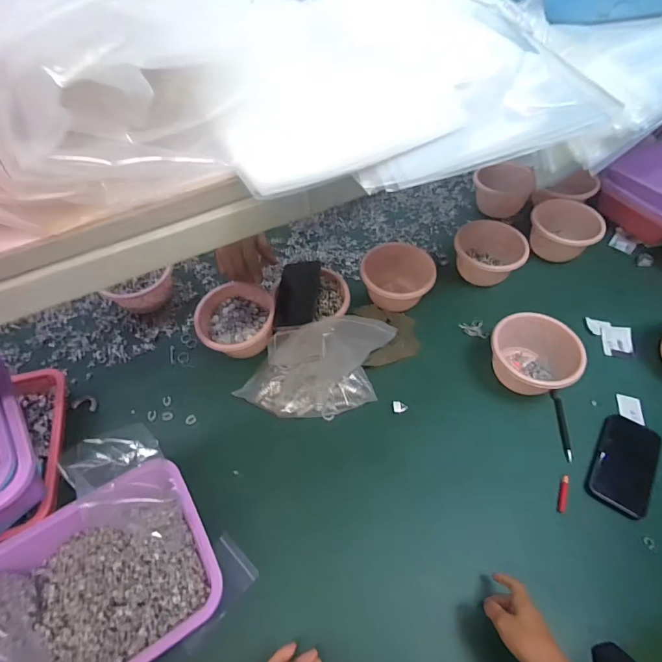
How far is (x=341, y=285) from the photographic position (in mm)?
755

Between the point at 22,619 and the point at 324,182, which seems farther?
the point at 22,619

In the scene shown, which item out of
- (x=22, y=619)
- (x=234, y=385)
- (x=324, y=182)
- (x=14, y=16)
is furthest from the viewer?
(x=234, y=385)

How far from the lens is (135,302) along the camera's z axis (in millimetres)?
775

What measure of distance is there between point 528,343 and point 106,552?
750mm

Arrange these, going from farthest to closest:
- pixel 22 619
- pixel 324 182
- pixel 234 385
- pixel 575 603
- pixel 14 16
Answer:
pixel 234 385 → pixel 575 603 → pixel 22 619 → pixel 324 182 → pixel 14 16

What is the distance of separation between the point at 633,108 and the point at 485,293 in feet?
1.57

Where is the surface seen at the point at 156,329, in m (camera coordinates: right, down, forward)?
(-0.357, -0.003, 0.802)

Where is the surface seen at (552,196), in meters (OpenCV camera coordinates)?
(0.532, -0.323, 0.942)

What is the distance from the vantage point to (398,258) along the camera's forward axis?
0.83m

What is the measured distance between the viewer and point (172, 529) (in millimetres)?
535

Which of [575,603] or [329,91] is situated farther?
[575,603]

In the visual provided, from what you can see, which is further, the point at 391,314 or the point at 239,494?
the point at 391,314

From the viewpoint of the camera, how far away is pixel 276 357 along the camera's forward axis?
66.9 centimetres

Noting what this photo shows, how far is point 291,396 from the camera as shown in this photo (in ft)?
2.22

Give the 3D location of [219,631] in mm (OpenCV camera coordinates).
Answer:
(-148, 399, 521)

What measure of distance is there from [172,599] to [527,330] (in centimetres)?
70.1

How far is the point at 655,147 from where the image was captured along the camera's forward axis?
103.9 centimetres

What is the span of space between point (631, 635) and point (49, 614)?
0.73m

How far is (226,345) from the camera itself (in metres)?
0.72

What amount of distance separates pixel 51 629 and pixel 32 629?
0.03 meters

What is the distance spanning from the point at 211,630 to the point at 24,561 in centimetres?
26.7

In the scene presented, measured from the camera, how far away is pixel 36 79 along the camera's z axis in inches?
8.49
